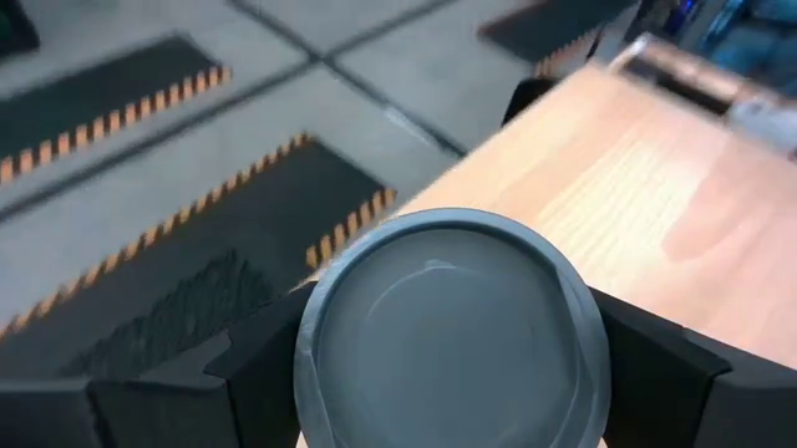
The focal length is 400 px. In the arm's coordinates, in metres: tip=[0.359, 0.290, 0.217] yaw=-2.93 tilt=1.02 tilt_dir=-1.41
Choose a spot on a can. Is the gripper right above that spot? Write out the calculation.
Can: at (456, 330)
Spot straight below the gripper: (439, 298)
Gap right in the picture ~ 0.000 m
Gap up in the picture ~ -0.016 m
Picture right, in the arm's axes = (cos(yaw), sin(yaw)) = (cos(-2.93), sin(-2.93)) = (-0.978, -0.210)
Picture up, in the arm's axes = (-sin(yaw), cos(yaw)) = (0.210, -0.978)
Move = gap right * picture right + gap up * picture up = 0.000 * (-0.978, -0.210) + (-0.016) * (0.210, -0.978) = (-0.003, 0.016) m
Target = tip + move = (0.359, 0.290) + (-0.003, 0.016) = (0.356, 0.306) m
Length of the move = sqrt((-0.003)**2 + 0.016**2) = 0.016 m
Lined up (within 0.02 m)? 0.016 < 0.02, so yes
